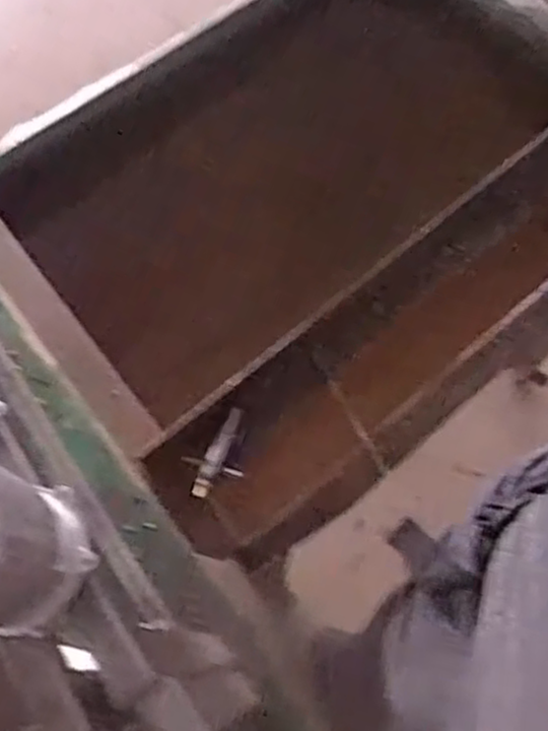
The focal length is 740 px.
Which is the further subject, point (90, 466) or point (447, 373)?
point (90, 466)

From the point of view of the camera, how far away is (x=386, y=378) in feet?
2.659

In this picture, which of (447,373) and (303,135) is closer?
(447,373)

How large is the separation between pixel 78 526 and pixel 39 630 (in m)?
0.094

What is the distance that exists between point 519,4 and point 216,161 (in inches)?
19.10

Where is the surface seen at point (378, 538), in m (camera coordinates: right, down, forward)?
(0.193, 0.314, 1.428)

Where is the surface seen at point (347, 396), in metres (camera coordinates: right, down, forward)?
(0.078, 0.030, 0.797)

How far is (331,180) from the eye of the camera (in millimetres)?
1164

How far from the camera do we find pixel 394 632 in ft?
2.114

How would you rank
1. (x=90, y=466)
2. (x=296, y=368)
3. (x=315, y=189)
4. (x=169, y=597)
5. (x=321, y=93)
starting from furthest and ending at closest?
(x=90, y=466)
(x=169, y=597)
(x=315, y=189)
(x=321, y=93)
(x=296, y=368)

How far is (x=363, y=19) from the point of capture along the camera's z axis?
3.260 feet

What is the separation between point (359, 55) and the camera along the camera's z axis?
1.021 m

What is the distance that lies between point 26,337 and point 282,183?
0.777m

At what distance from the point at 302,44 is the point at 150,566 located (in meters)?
0.899

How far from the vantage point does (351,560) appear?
4.659 ft

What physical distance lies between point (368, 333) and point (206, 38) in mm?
497

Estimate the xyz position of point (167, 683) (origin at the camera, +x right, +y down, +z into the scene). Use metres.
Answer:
(-0.093, 0.276, 0.696)

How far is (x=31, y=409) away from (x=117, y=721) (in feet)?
2.953

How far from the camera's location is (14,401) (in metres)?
1.482

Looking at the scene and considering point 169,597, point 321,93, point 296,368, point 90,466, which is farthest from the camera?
point 90,466

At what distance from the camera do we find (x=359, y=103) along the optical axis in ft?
3.517

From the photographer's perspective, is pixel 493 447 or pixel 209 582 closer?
pixel 209 582

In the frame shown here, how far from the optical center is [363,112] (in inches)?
42.53
